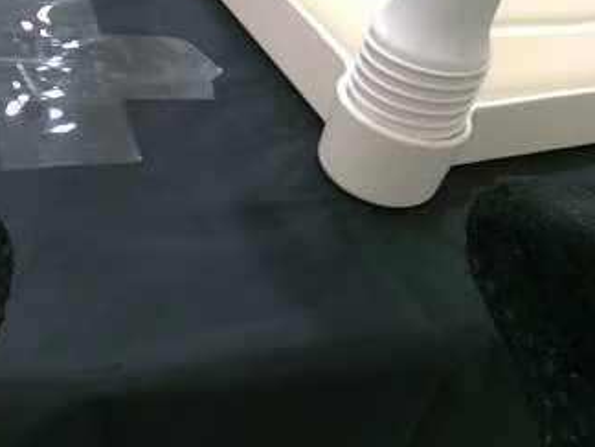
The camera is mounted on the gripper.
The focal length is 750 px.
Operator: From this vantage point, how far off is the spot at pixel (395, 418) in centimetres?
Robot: 26.2 centimetres or so.
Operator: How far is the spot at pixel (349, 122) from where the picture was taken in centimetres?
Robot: Around 30.3 centimetres.
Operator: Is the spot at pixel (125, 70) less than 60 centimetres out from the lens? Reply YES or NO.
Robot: YES
